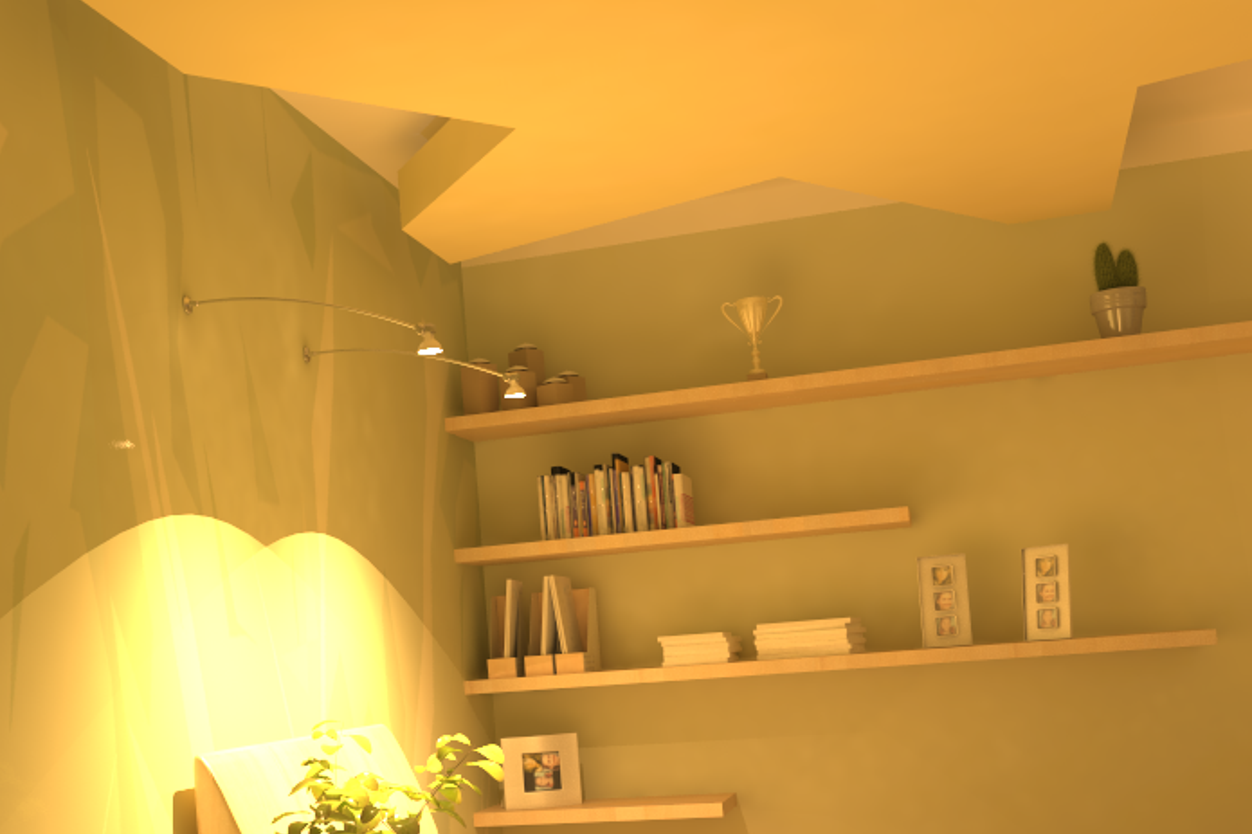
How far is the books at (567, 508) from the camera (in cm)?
487.9
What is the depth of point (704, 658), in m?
4.761
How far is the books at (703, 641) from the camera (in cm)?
477.3
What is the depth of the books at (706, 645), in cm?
476.5
